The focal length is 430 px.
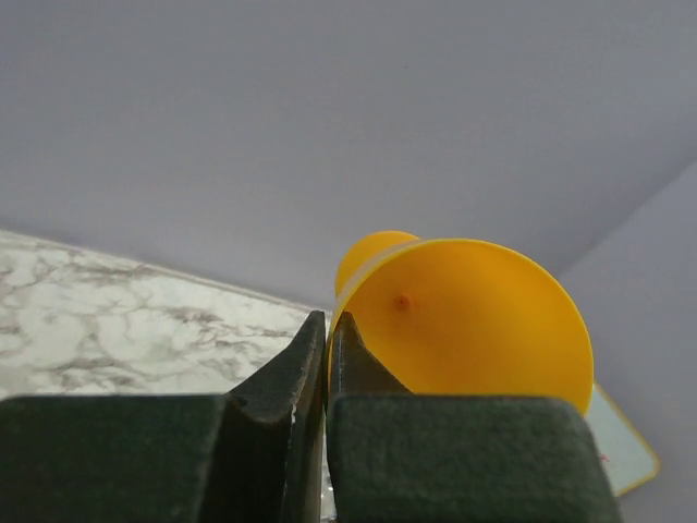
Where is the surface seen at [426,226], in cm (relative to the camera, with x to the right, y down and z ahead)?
(13.9, -7.6, 80.0)

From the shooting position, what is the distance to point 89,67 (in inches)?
20.13

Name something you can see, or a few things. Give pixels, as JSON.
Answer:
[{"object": "yellow wine glass", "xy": [468, 316]}]

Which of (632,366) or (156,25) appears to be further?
(632,366)

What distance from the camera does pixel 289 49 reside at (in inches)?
21.01

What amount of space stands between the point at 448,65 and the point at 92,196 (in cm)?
55.3

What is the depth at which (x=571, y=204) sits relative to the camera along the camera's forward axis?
0.826 meters

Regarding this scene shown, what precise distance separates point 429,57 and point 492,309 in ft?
1.634

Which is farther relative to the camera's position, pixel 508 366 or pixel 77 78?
pixel 77 78

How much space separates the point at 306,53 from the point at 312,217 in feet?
0.889

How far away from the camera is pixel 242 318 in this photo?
0.774 m

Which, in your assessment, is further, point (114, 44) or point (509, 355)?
point (114, 44)

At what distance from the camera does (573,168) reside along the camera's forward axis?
758 mm

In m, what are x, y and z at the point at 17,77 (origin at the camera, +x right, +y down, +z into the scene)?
(-0.401, -0.226, 0.506)

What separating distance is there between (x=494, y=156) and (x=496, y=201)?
10.3cm

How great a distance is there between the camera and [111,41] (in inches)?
19.53

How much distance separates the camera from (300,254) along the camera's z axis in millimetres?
797

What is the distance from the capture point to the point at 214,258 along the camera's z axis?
0.767 m
